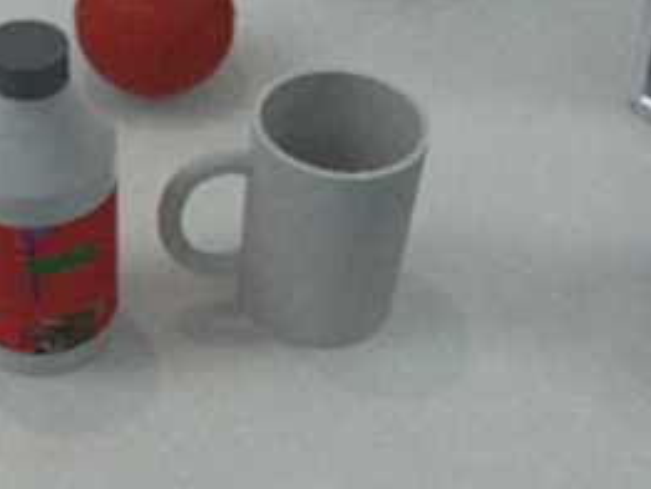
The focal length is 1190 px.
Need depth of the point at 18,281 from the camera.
Its depth is about 0.437m.
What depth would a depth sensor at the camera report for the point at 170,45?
I'd say 0.570m.
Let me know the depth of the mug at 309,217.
0.455m.
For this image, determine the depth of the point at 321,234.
Depth: 0.459m.
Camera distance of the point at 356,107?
Close to 0.499m.
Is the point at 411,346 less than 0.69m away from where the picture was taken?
Yep.
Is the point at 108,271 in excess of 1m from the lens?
Nope.
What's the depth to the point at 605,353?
Its depth is about 0.525m.
